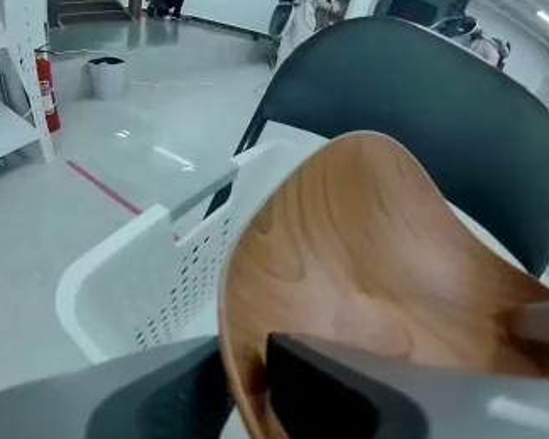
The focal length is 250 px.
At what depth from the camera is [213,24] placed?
140.21 inches

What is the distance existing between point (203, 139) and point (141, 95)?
2.436 ft

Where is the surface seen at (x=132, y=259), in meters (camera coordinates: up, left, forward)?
(-0.025, 0.085, 0.139)

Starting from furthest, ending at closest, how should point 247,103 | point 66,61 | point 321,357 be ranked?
point 247,103
point 66,61
point 321,357

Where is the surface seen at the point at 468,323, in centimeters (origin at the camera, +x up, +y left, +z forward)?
(-8.1, -15.3, 16.9)

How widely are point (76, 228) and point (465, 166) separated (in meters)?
1.057

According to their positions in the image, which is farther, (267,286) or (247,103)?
(247,103)

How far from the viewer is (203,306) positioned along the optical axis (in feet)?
0.992

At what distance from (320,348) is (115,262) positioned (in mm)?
115

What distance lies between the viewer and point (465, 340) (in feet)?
0.542

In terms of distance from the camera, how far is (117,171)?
1.027 m

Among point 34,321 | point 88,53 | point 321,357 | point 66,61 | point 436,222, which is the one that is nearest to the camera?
point 321,357

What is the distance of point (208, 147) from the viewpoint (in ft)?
4.432

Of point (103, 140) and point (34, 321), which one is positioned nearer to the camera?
point (34, 321)

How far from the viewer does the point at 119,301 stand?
143 millimetres

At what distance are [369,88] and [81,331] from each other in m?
0.351

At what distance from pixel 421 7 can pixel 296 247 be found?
22.219 ft

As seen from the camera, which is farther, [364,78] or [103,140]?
[103,140]

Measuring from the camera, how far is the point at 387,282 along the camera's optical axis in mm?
179

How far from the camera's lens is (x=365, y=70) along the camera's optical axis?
27.9 centimetres

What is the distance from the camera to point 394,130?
29.2 centimetres

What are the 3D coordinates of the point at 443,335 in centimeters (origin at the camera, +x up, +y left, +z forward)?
(-8.8, -13.0, 16.9)

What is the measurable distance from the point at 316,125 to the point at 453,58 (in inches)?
7.73
